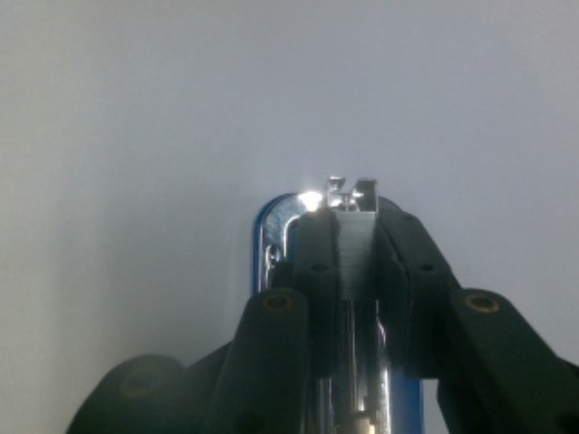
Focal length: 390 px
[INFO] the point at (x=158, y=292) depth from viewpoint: 5.5 inches.
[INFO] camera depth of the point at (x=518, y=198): 6.1 inches.
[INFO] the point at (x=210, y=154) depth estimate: 6.1 inches.
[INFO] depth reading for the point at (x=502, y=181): 6.2 inches.
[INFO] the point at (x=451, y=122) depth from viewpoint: 6.5 inches.
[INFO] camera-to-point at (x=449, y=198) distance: 6.1 inches.
